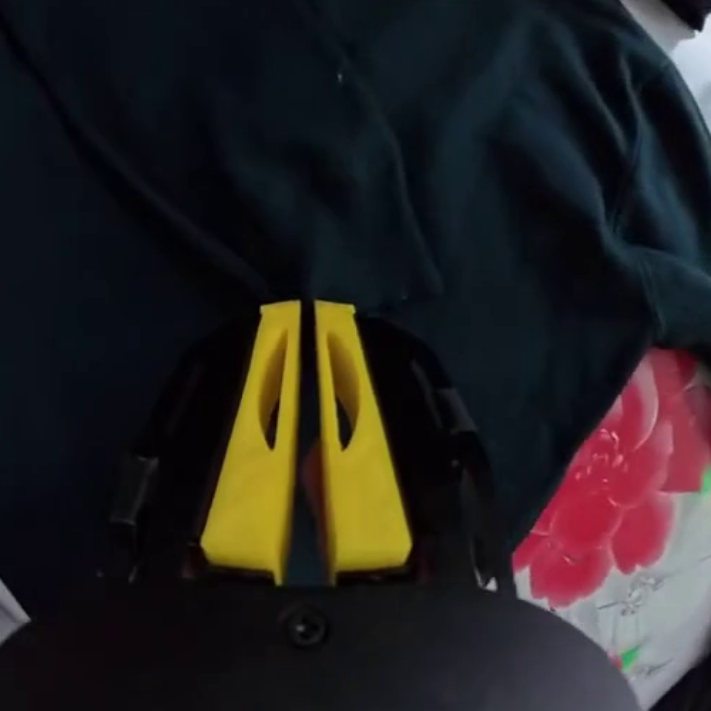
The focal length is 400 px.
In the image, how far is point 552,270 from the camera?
0.232 meters

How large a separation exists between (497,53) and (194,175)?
0.225 metres

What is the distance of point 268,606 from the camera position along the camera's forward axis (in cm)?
4.9

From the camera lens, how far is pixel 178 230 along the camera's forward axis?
0.210m

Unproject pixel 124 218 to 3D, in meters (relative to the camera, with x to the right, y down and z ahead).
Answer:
(-0.141, -0.083, 0.208)

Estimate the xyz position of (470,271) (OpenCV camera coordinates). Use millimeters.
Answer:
(69, -48, 229)

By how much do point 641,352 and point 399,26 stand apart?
26.5 centimetres

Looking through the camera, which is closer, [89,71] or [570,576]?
[89,71]

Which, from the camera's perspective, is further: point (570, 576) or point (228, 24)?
point (570, 576)

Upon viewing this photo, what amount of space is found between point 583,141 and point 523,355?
0.497 feet

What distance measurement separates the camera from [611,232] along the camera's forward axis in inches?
8.87

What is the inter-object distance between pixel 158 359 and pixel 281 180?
0.127 m

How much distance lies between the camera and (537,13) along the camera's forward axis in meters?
0.222

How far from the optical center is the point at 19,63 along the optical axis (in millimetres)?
179

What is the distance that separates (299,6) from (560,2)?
214mm

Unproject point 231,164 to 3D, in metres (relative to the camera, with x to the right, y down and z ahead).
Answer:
(-0.070, -0.111, 0.207)

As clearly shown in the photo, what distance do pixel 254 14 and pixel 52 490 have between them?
13.93 inches

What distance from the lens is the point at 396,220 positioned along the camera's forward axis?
0.718 ft

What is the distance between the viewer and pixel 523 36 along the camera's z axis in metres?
0.223

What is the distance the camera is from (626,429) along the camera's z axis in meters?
0.248
